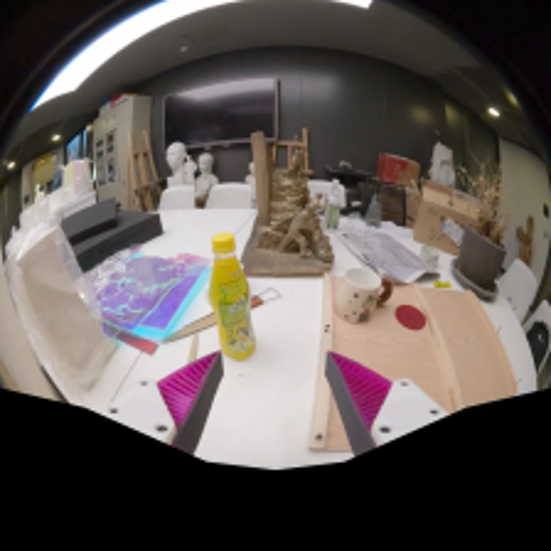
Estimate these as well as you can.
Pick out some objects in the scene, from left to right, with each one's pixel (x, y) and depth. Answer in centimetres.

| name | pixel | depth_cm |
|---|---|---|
| black box | [134, 227] | 74.6 |
| purple blue printed sheet | [143, 296] | 45.0 |
| white plaster bust | [183, 168] | 214.4 |
| white plaster bust | [205, 180] | 221.1 |
| black television | [227, 111] | 191.1 |
| yellow bottle | [229, 286] | 28.8 |
| wooden board | [257, 261] | 60.9 |
| wooden board | [264, 168] | 57.4 |
| white mug | [362, 291] | 39.9 |
| cardboard box | [392, 168] | 172.1 |
| cardboard box | [392, 200] | 176.8 |
| red round coaster | [412, 318] | 44.3 |
| cardboard box | [441, 202] | 72.4 |

